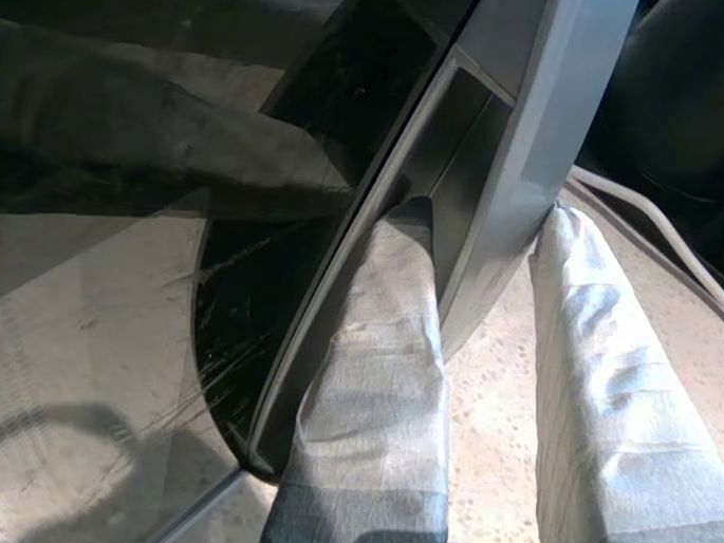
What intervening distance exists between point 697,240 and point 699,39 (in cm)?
12.4

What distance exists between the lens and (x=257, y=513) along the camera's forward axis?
0.878 feet

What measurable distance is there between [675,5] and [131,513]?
1.230 ft

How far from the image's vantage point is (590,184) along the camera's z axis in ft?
1.353

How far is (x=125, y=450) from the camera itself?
25.5 cm

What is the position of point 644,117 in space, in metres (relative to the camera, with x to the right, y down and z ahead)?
(0.173, -0.094, 0.401)

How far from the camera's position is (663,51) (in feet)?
1.241

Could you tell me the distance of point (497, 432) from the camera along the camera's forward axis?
330mm

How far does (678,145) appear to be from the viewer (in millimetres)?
393

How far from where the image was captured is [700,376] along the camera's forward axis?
382mm

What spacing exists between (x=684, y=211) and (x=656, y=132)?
0.056m

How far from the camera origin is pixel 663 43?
37.8 centimetres

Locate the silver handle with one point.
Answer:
(541, 92)

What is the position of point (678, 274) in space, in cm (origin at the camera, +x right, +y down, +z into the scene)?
(20.1, 0.2, 41.6)

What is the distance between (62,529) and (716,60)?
37.6 centimetres
